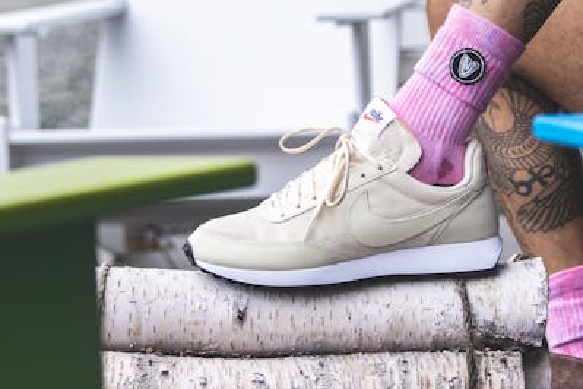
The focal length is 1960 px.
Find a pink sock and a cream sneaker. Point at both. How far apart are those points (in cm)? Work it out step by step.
Pink sock: at (453, 89), depth ≈ 185.4 cm
Cream sneaker: at (358, 215), depth ≈ 181.2 cm
Offset in the image plane ≈ 14.7 cm
Depth offset = 185.4 − 181.2 = 4.2 cm
Distance = √(offset in the image plane² + depth offset²) = √(14.7² + 4.2²) = 15.3 cm
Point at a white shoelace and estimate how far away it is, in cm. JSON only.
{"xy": [314, 174], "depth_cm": 184.4}
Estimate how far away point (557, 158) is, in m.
2.17
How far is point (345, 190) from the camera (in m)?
1.82
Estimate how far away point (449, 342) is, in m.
1.80
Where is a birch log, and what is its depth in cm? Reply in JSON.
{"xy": [319, 313], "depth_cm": 179.7}
